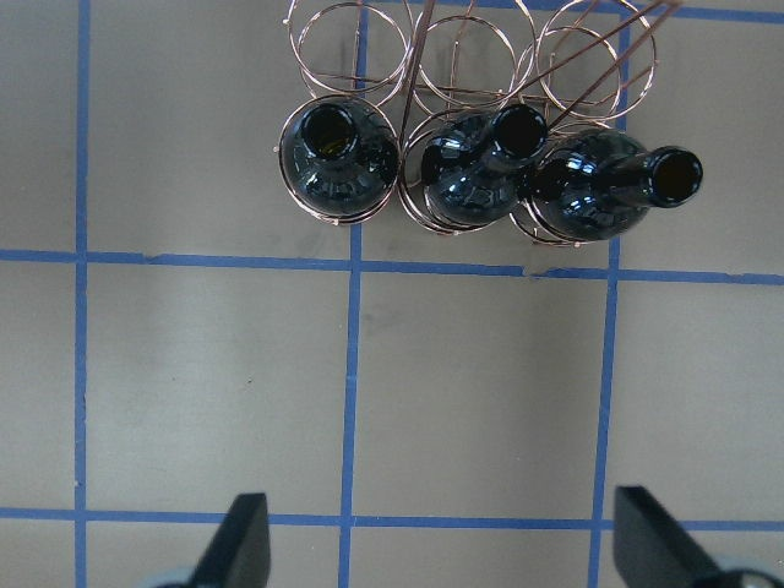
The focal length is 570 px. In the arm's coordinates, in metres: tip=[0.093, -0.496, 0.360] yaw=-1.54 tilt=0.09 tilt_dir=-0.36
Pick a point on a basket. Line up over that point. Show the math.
Basket: pixel (350, 42)
Spot straight below the gripper: (396, 352)
Gap right in the image ≈ -0.037 m
Gap up in the image ≈ 0.277 m
Image right, in the arm's axes = (cos(yaw), sin(yaw)) = (cos(-1.54), sin(-1.54)) = (0.031, -1.000)
Image up, in the arm's axes = (-sin(yaw), cos(yaw)) = (1.000, 0.031)
Move = gap right × image right + gap up × image up = -0.037 × (0.031, -1.000) + 0.277 × (1.000, 0.031) = (0.276, 0.046) m
New position = tip + move = (0.093, -0.496) + (0.276, 0.046) = (0.369, -0.450) m
Length of the move = √(0.276² + 0.046²) = 0.280 m
Lined up before the move (within 0.02 m)? 0.280 ≥ 0.02, so no
